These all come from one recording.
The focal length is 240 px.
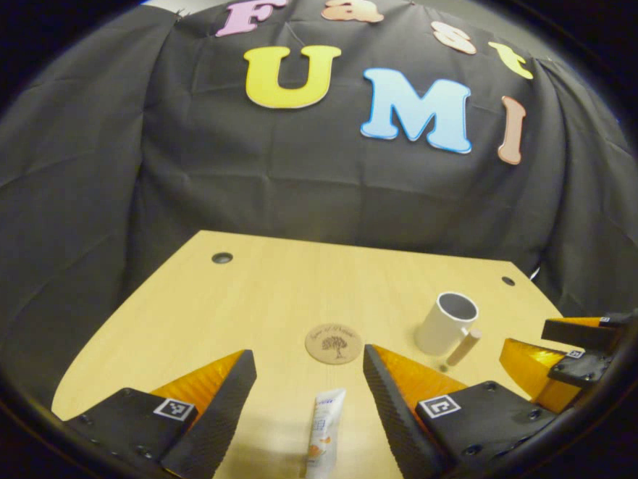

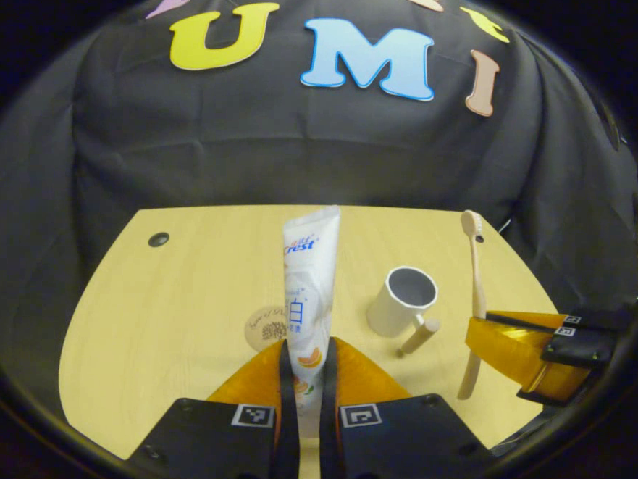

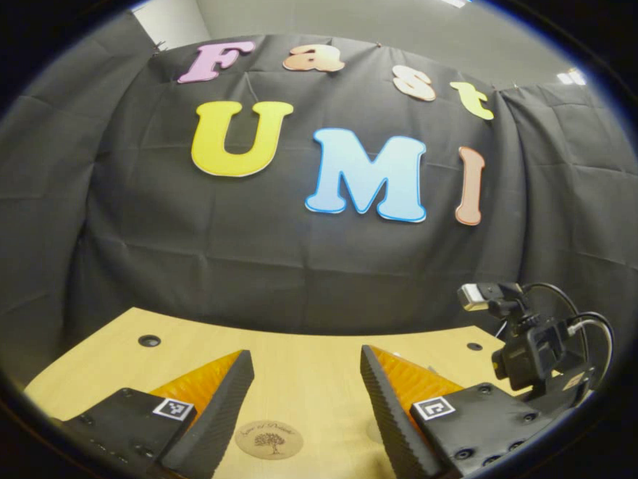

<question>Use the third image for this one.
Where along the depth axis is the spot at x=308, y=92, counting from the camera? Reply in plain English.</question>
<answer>Roughly 78 cm.</answer>
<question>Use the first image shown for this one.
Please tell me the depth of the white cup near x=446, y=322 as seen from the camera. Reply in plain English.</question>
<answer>Approximately 31 cm.</answer>
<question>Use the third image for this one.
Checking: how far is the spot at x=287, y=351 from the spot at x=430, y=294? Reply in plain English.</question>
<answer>They're about 59 cm apart.</answer>
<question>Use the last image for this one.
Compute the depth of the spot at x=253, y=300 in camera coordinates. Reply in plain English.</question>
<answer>It's about 75 cm away.</answer>
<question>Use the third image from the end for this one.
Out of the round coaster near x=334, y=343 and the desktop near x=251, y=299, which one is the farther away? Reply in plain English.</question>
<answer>The desktop, I'd say.</answer>
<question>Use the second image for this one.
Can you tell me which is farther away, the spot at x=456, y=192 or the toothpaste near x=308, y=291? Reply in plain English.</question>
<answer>The spot at x=456, y=192 is further.</answer>
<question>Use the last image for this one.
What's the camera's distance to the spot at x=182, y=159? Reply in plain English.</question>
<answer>Looks like 71 cm.</answer>
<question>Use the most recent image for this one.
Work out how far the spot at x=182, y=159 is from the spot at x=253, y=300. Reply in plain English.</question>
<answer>I get 64 cm.</answer>
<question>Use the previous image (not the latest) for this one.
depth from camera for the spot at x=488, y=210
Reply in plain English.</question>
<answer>Estimated at 88 cm.</answer>
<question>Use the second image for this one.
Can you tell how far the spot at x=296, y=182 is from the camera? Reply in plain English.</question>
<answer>Looks like 77 cm.</answer>
